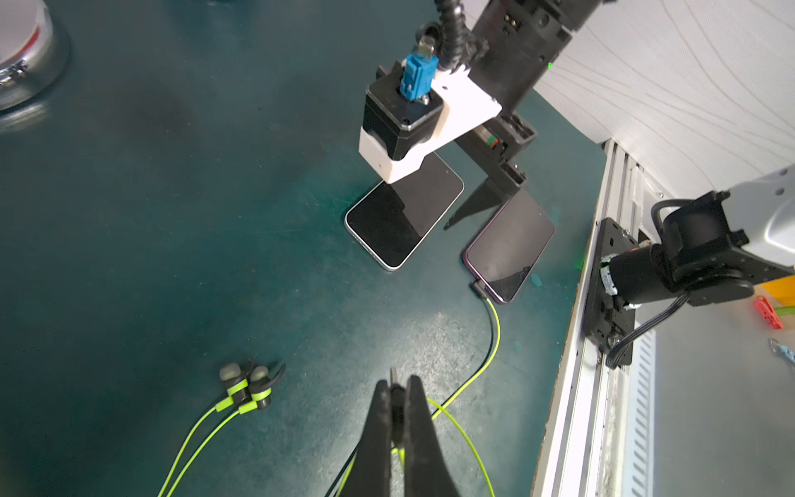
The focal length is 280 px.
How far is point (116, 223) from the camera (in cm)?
20.1
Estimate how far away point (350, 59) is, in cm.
35.2
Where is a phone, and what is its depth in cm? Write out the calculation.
Position in the image: (503, 252)
Opposite edges: (485, 225), (533, 264)
Apparent size = √((533 − 485)² + (264 − 225)²) = 62 px
True size ≈ 7.4 cm
Distance = focal length × true size ÷ apparent size = 280 × 7.4 ÷ 62 = 33.4 cm
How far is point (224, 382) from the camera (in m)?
0.188
